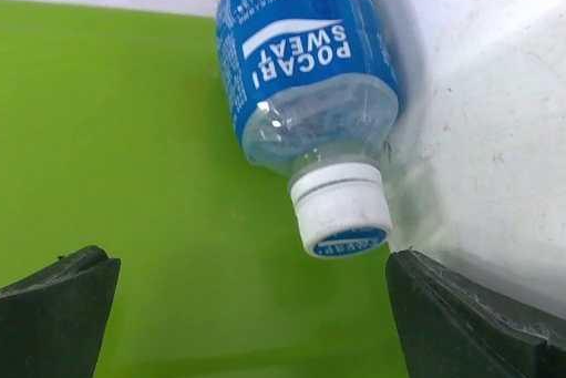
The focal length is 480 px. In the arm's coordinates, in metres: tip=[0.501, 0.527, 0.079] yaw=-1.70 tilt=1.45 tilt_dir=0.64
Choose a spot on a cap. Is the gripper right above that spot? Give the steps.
Cap: pixel (338, 196)
Spot straight below the gripper: (338, 251)
Offset right in the image ≈ -0.003 m
Offset up in the image ≈ 0.018 m
Image right, in the arm's axes = (cos(yaw), sin(yaw)) = (cos(-1.70), sin(-1.70)) = (-0.129, -0.992)
Image up, in the arm's axes = (-sin(yaw), cos(yaw)) = (0.992, -0.129)
Move = offset right × image right + offset up × image up = -0.003 × (-0.129, -0.992) + 0.018 × (0.992, -0.129) = (0.018, 0.001) m
New position = tip + move = (0.501, 0.527) + (0.018, 0.001) = (0.519, 0.528) m
Length of the move = √(0.018² + 0.001²) = 0.018 m
Lined up (within 0.02 m)? 0.018 < 0.02, so yes
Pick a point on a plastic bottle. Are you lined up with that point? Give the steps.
Plastic bottle: pixel (308, 77)
Spot straight below the gripper: (338, 251)
Offset right in the image ≈ -0.014 m
Offset up in the image ≈ 0.058 m
Image right, in the arm's axes = (cos(yaw), sin(yaw)) = (cos(-1.70), sin(-1.70)) = (-0.129, -0.992)
Image up, in the arm's axes = (-sin(yaw), cos(yaw)) = (0.992, -0.129)
Move = offset right × image right + offset up × image up = -0.014 × (-0.129, -0.992) + 0.058 × (0.992, -0.129) = (0.059, 0.006) m
New position = tip + move = (0.501, 0.527) + (0.059, 0.006) = (0.560, 0.533) m
Length of the move = √(0.059² + 0.006²) = 0.059 m
Lined up (within 0.02 m)? 0.059 ≥ 0.02, so no
